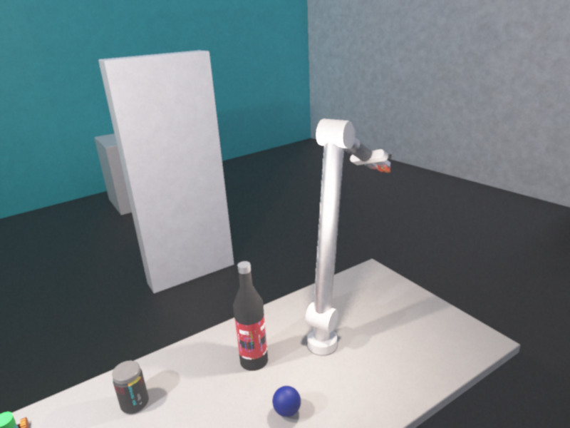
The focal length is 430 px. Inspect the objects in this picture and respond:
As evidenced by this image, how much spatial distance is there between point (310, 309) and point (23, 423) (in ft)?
2.363

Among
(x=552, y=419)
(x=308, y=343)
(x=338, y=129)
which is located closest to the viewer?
(x=338, y=129)

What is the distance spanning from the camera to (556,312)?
2.197 m

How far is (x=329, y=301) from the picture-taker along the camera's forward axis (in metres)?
1.122

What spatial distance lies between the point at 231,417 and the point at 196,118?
169.0cm

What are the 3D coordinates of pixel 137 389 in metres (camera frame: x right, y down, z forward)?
(-0.342, 0.408, 0.999)

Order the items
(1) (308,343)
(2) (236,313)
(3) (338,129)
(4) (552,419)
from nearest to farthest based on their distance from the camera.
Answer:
(3) (338,129)
(2) (236,313)
(1) (308,343)
(4) (552,419)

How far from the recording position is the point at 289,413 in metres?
0.960

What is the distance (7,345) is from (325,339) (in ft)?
6.102

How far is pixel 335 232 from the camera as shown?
1069 millimetres

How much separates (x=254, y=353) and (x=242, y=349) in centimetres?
3.2

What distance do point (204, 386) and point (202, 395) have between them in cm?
2.7

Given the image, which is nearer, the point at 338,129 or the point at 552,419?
the point at 338,129

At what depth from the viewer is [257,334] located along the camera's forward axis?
1079 mm

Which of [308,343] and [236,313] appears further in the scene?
[308,343]

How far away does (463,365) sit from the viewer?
1.104 metres

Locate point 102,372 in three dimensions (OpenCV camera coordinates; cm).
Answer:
(-84.2, 73.0, 197.8)

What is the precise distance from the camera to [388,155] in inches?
50.70

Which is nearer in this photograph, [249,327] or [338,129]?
[338,129]

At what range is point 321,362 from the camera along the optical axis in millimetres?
1140

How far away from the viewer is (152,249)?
243.2 cm

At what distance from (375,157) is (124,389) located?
2.965 feet

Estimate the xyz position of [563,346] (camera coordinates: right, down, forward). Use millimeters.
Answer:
(1287, 610, 1982)
